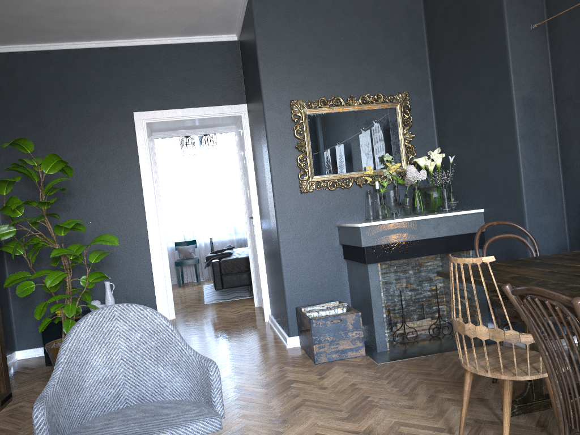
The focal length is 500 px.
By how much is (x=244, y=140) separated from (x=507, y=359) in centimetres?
368

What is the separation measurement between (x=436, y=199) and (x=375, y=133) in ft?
2.50

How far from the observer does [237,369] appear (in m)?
3.73

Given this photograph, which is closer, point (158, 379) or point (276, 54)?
point (158, 379)

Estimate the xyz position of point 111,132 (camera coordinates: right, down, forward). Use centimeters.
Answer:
(-177, -92, 500)

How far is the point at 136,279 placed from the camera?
505 centimetres

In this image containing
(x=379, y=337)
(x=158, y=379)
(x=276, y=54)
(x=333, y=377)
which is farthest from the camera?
(x=276, y=54)

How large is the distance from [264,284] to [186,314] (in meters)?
1.49

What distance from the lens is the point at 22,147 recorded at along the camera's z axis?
3.86 metres

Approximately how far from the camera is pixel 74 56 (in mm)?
4932

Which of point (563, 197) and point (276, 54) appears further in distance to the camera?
point (276, 54)

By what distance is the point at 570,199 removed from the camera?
3.33 m

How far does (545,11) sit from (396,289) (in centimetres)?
233

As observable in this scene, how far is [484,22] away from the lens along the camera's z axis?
3532mm

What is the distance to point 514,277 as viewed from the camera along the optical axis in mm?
2146

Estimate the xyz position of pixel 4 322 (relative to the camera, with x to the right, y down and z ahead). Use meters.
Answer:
(-2.65, 0.90, 4.66)

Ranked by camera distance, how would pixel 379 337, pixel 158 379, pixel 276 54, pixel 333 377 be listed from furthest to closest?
pixel 276 54, pixel 379 337, pixel 333 377, pixel 158 379

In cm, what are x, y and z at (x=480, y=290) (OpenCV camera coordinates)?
(147, 50, 388)

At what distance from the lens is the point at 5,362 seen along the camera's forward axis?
3.55 m

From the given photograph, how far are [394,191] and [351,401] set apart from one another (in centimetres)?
185

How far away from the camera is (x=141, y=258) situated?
506 centimetres

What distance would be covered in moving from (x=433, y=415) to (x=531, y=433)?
0.47m
